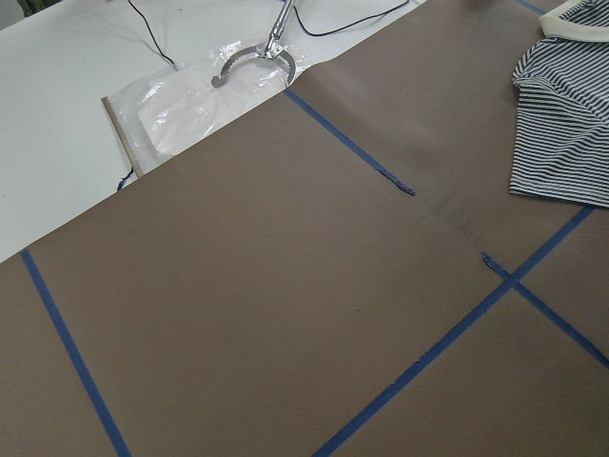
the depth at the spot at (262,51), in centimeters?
83.2 centimeters.
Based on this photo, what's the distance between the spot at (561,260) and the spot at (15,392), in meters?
0.589 meters.
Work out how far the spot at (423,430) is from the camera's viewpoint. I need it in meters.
0.403 meters.
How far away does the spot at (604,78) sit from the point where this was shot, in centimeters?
60.3 centimeters.
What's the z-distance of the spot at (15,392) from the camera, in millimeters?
450 millimeters.
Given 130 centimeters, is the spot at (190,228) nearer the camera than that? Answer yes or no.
Yes.
